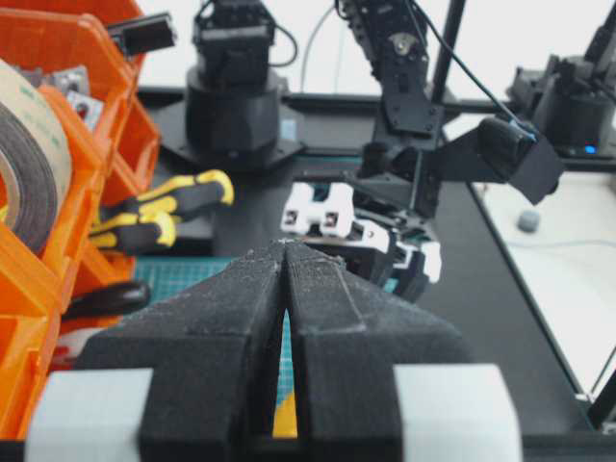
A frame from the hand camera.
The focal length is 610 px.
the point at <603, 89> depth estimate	73.9 cm
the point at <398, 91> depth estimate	48.3 cm
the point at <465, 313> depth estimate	58.3 cm
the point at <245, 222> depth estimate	66.3 cm
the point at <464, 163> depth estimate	44.7 cm
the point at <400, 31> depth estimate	47.0 cm
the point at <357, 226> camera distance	36.6 cm
